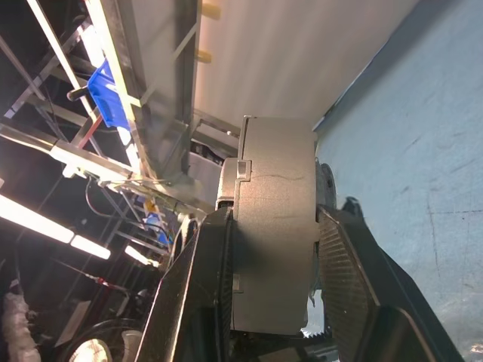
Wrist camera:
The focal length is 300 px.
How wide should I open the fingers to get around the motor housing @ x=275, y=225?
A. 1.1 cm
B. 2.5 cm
B
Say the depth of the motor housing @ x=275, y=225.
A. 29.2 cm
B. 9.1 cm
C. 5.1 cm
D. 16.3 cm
B
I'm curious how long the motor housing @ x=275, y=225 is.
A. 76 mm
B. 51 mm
A
